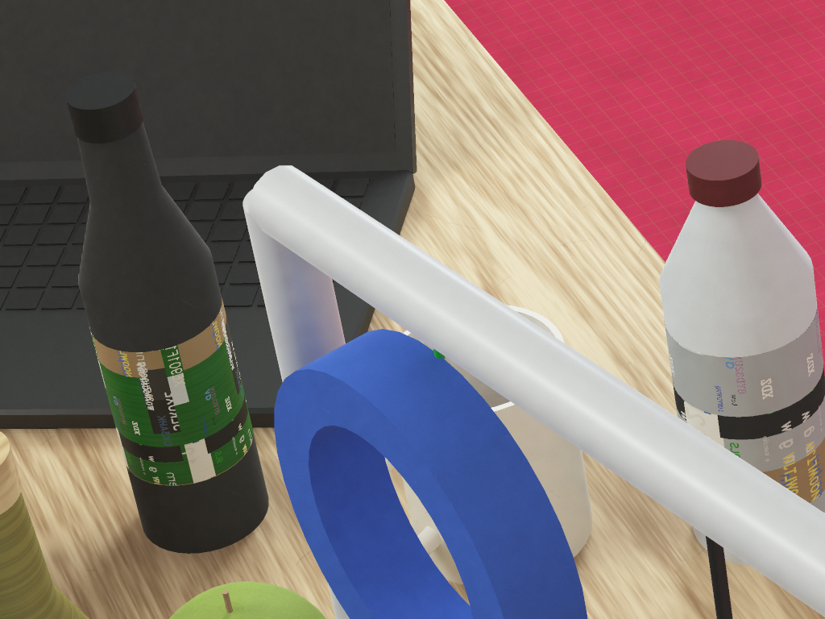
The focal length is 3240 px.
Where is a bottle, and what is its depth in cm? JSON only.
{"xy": [161, 336], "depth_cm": 140.6}
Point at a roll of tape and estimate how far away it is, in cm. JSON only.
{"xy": [443, 471], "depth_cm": 81.4}
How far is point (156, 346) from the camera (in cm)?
140.8
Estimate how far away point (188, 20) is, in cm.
170.7
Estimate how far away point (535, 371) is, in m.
0.78
